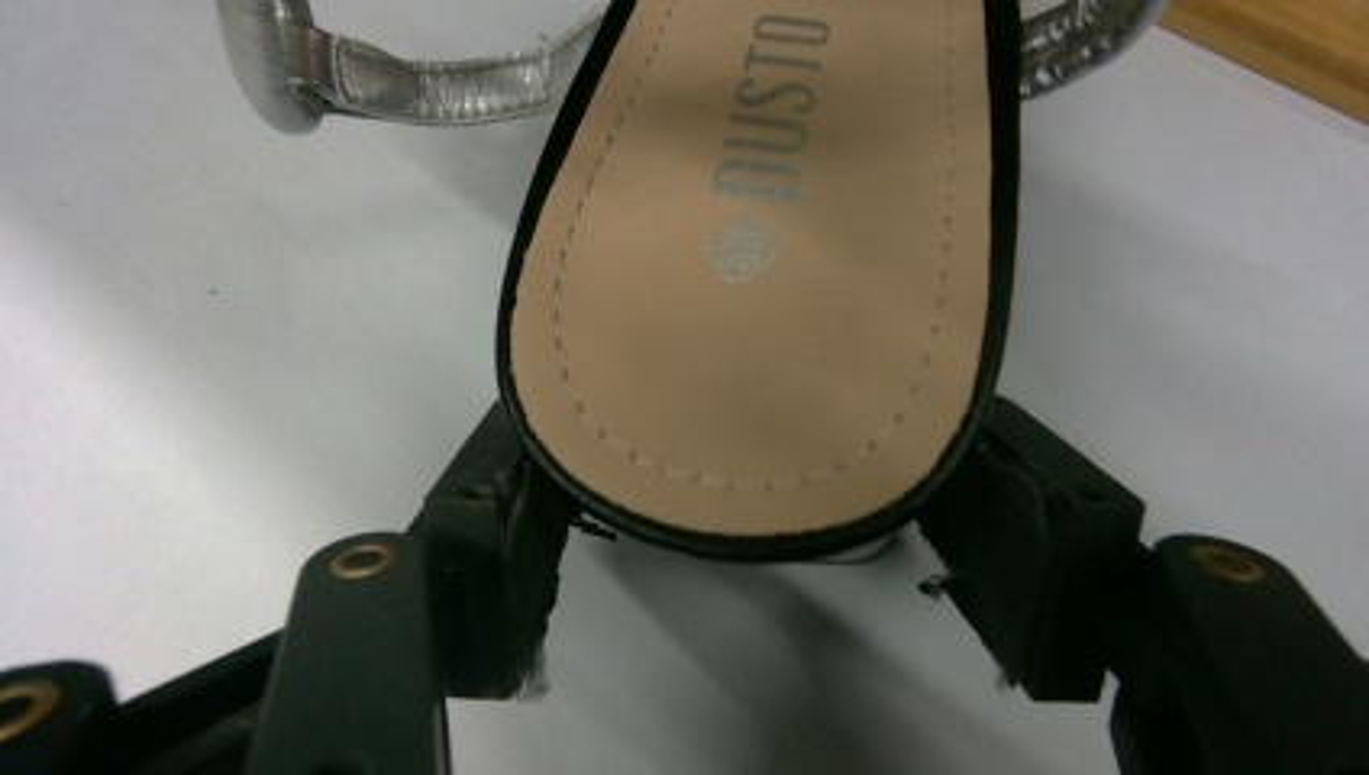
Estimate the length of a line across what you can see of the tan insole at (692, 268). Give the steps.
Physical size ≈ 4.9 cm
Edge pixels: (524, 268), (989, 268)
Size in the image = 989 - 524 = 465 px
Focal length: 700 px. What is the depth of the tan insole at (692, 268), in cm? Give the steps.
Depth = focal length · physical size / size in the image = 700 · 4.9 / 465 = 7.4 cm
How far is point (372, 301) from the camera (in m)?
0.135
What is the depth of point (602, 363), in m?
0.068
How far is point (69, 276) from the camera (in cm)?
14.2
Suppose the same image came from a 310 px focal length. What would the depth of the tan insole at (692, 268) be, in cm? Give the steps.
Depth = focal length · physical size / size in the image = 310 · 4.9 / 465 = 3.3 cm
